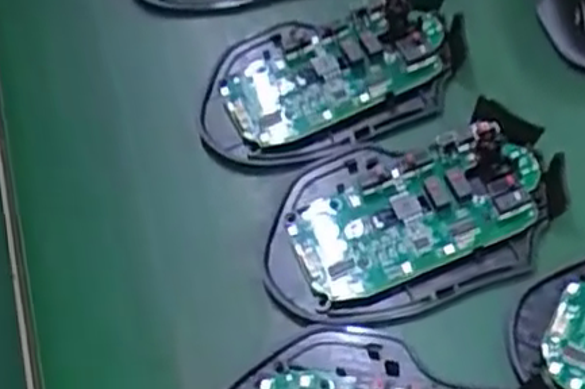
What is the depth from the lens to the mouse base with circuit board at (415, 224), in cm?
31.9
